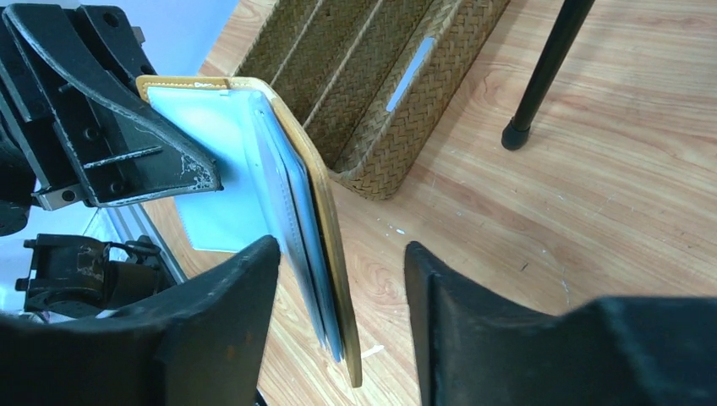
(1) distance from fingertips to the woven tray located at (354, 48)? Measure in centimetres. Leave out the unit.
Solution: 24.8
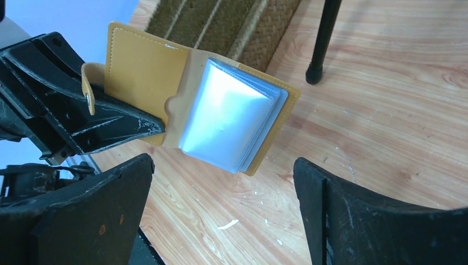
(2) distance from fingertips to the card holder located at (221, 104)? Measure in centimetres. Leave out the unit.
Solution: 6.1
